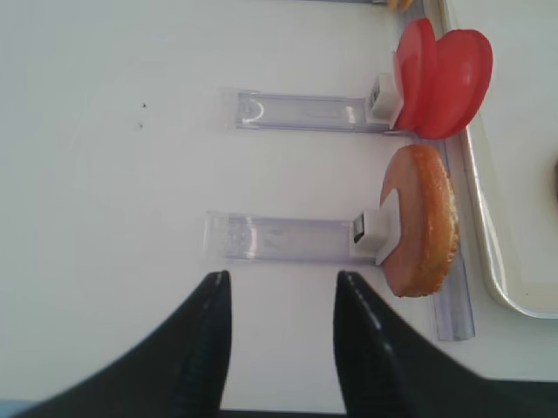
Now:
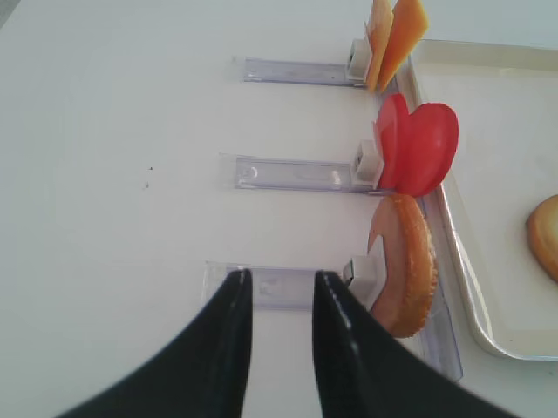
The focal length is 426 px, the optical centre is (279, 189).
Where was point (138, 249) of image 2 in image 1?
[134, 197]
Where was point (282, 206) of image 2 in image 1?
[288, 149]
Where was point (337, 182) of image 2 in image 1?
[350, 120]
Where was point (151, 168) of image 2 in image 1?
[144, 105]
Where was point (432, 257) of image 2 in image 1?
[454, 221]
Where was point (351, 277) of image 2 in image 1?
[362, 232]
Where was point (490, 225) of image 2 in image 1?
[516, 168]
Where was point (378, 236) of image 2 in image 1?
[394, 190]
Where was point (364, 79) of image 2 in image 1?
out of view
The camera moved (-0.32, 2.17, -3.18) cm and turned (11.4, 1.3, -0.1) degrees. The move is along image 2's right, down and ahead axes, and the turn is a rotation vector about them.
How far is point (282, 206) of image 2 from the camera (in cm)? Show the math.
In image 1: (288, 149)
Lens distortion: small
Without the rotation = (288, 149) rotated by (-11.4, -1.3, 0.1) degrees = (278, 234)
Disparity in y = 234 - 206 = 28 px
Pixels from centre = 234 - 189 = 45 px
Depth = (focal length * move down - pixels from centre * move ahead) / disparity = (426 * 2.17 - 45 * (-3.18)) / 28 = (924.42 - (-143.1)) / 28 = 1067.52 / 28 = 38.1 cm
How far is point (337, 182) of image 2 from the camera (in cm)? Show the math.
In image 1: (350, 120)
Lens distortion: small
Without the rotation = (350, 120) rotated by (-11.4, -1.3, 0.1) degrees = (339, 206)
Disparity in y = 206 - 182 = 24 px
Pixels from centre = 206 - 189 = 17 px
Depth = (focal length * move down - pixels from centre * move ahead) / disparity = (426 * 2.17 - 17 * (-3.18)) / 24 = (924.42 - (-54.06)) / 24 = 978.48 / 24 = 40.8 cm
